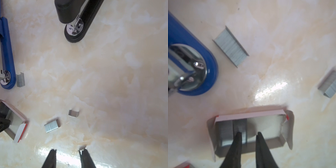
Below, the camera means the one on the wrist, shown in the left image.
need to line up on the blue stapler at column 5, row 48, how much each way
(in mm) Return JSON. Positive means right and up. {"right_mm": -127, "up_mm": 58}
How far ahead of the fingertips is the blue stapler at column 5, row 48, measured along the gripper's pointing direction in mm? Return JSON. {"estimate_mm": 187}
